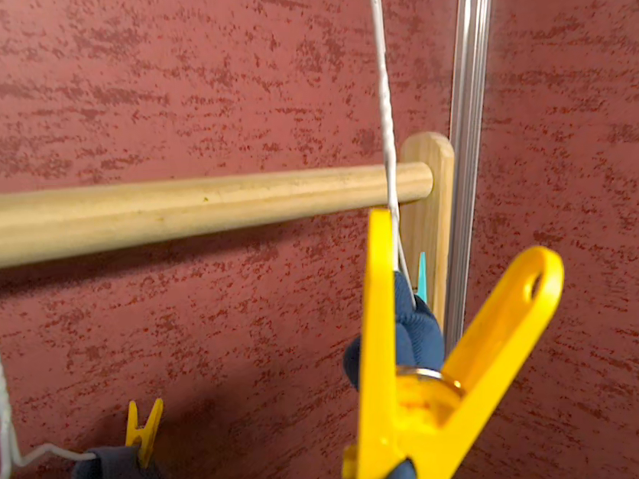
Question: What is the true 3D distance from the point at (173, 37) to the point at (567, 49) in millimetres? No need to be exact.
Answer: 477 mm

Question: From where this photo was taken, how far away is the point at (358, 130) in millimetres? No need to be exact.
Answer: 613 mm

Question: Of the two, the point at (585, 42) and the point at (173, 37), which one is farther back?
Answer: the point at (585, 42)

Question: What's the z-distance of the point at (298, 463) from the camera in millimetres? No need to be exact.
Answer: 645 mm

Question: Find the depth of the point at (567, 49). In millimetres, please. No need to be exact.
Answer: 636 mm

